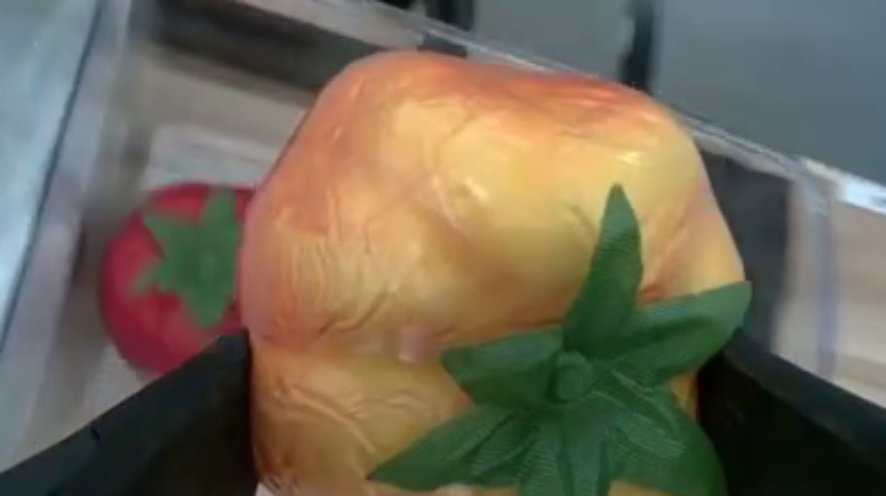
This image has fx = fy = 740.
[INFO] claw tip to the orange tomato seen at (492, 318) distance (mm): 28
